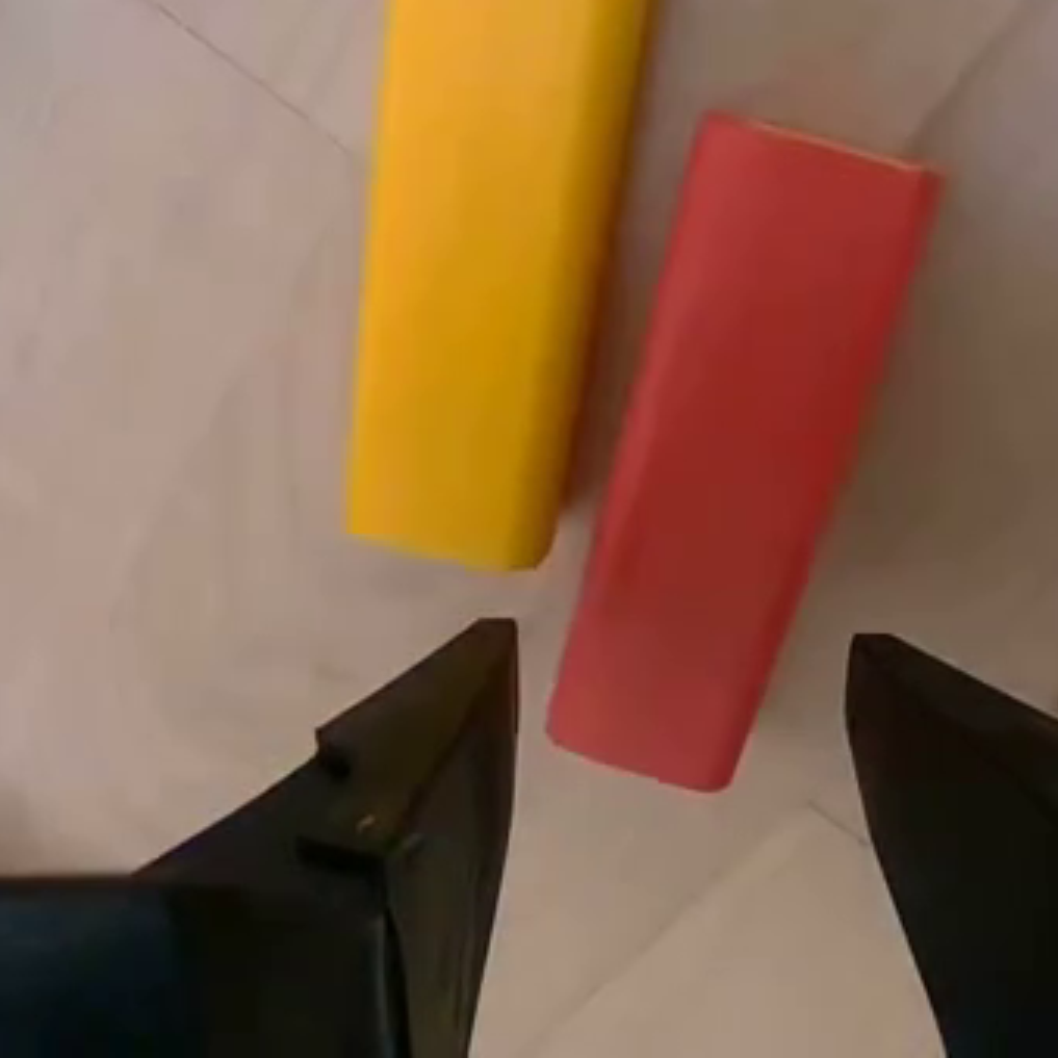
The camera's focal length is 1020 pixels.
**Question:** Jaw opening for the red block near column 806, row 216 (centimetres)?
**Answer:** 2.3 centimetres

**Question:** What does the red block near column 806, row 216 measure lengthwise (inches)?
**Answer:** 2.9 inches

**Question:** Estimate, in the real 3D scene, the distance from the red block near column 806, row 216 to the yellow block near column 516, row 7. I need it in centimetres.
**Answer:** 3.3 centimetres

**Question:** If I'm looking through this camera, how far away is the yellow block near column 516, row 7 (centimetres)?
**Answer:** 9.2 centimetres

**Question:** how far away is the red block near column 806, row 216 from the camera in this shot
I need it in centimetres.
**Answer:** 9.5 centimetres

